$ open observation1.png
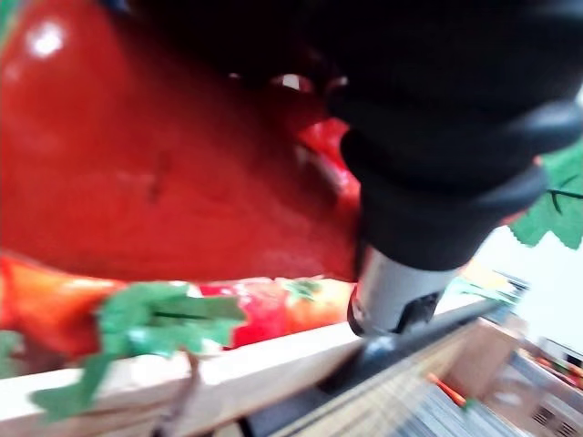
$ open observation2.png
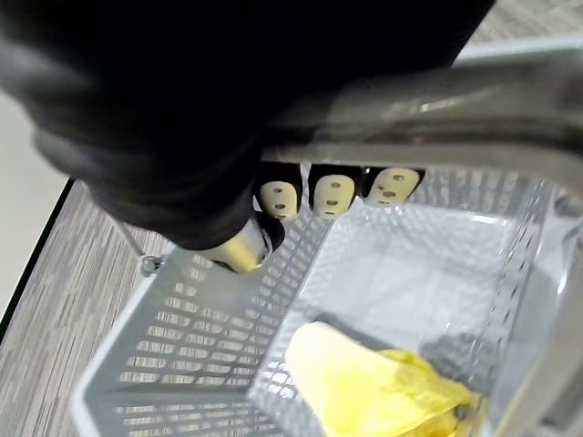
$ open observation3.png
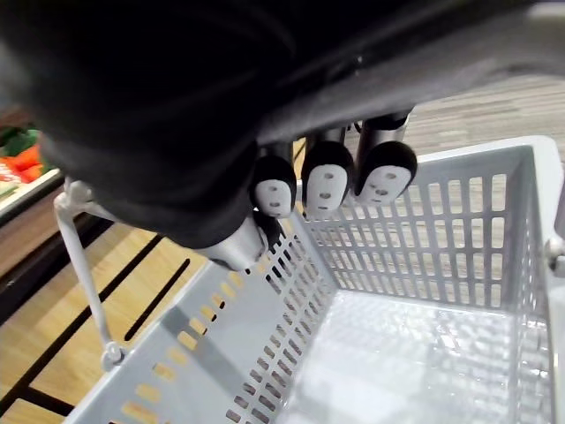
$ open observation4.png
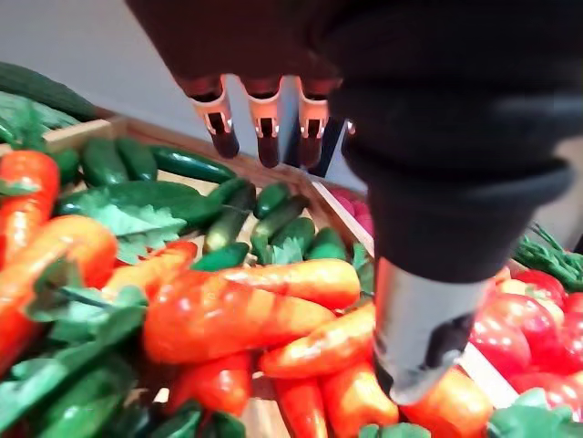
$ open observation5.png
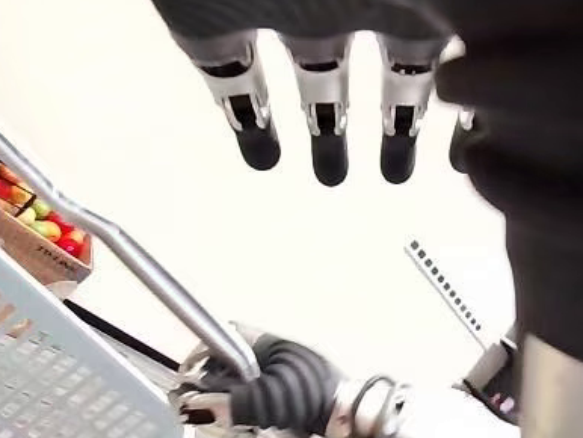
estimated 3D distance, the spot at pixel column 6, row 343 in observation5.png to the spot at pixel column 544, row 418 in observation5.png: 16.3 inches
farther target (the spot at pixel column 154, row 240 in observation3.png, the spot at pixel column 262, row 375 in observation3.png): the spot at pixel column 154, row 240 in observation3.png
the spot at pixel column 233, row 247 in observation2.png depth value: 3.8 inches
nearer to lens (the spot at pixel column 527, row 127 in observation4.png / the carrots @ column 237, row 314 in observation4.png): the spot at pixel column 527, row 127 in observation4.png
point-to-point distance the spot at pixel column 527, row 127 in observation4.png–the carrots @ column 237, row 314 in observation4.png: 5.1 inches
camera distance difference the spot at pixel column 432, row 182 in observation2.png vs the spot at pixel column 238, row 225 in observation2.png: 8.1 inches
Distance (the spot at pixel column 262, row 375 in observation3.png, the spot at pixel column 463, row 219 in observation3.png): 9.8 inches
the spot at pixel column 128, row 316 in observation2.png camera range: 8.0 inches
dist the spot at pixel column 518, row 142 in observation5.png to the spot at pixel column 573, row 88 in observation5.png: 0.5 inches
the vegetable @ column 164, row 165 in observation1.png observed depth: 3.2 inches
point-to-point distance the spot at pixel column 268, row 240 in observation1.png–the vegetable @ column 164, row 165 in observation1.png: 1.5 inches
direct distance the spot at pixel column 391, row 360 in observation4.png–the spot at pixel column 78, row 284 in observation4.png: 5.3 inches
